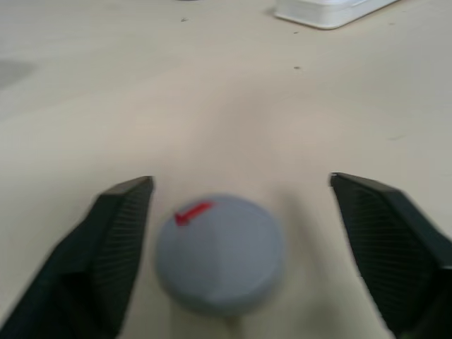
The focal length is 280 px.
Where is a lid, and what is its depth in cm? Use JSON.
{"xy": [219, 253], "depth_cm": 9.0}
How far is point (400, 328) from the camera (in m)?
0.066
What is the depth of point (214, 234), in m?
0.095
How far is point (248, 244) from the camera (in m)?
0.092
